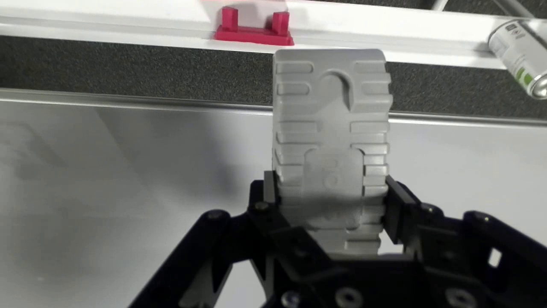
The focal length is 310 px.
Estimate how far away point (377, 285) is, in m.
0.089
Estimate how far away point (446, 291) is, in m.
0.077
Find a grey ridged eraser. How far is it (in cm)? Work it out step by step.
Position in the image: (333, 128)
Edge pixels: (272, 151), (388, 152)
Span in pixels = sqrt((388 - 272)^2 + (152 - 151)^2) = 116 px
Actual span ≈ 5.4 cm
Distance from the camera = focal length * actual span / span in pixels = 310 * 5.4 / 116 = 14.4 cm
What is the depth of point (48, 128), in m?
0.467
